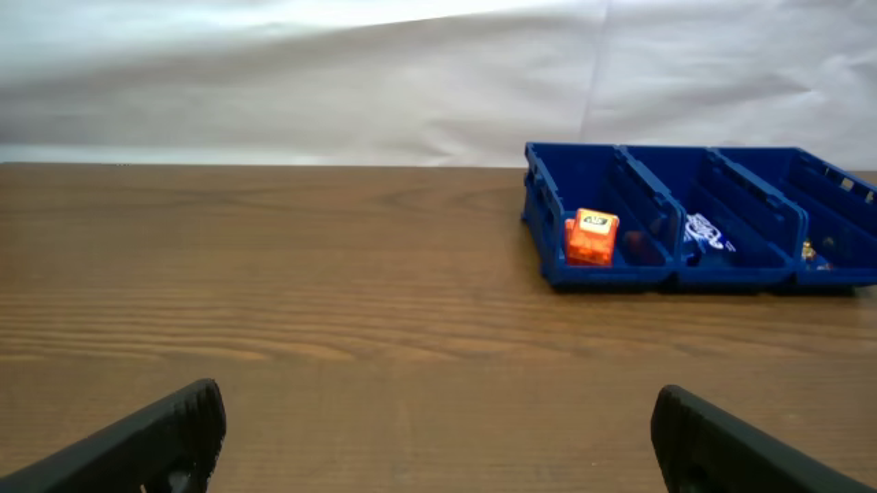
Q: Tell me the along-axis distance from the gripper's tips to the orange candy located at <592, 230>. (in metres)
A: 0.293
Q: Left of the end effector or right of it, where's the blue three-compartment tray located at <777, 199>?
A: right
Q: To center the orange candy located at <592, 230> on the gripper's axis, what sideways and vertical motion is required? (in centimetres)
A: 12.5 to the right / 8.7 down
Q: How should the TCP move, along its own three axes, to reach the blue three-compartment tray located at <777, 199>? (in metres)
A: 0.274 to the right / 0.055 down / 0.297 forward
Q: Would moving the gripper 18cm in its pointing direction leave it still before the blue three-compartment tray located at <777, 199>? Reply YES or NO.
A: YES.
